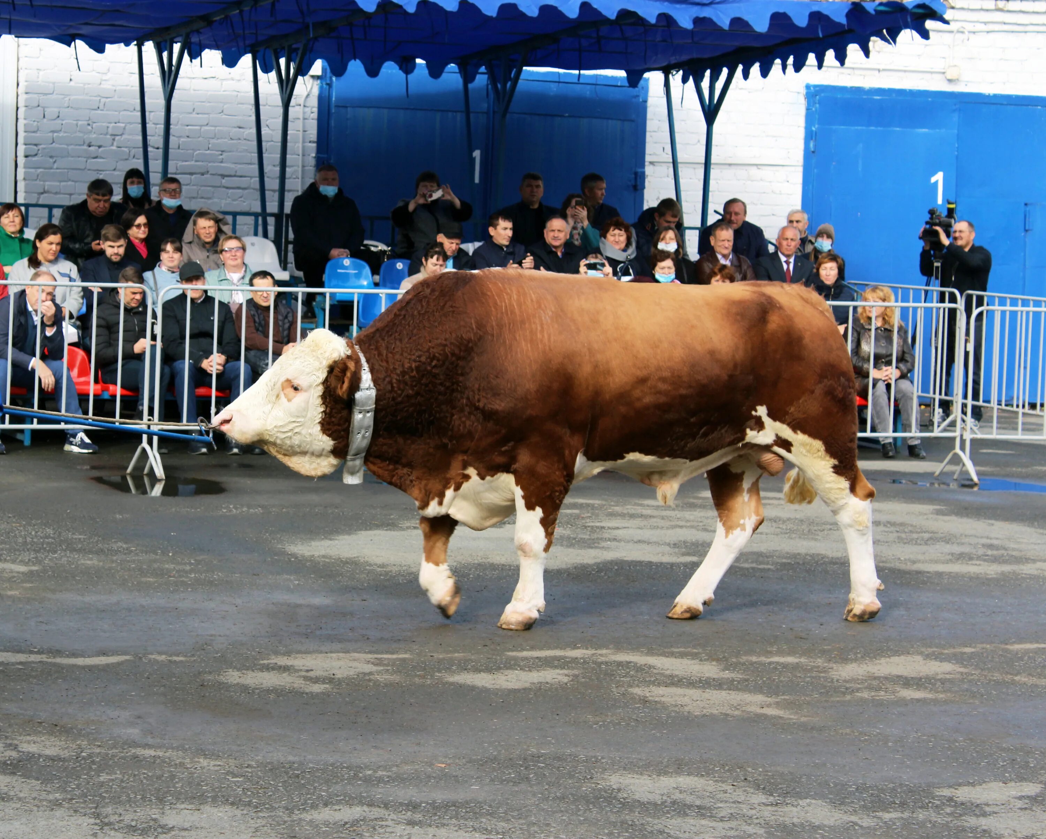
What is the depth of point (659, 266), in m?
12.93
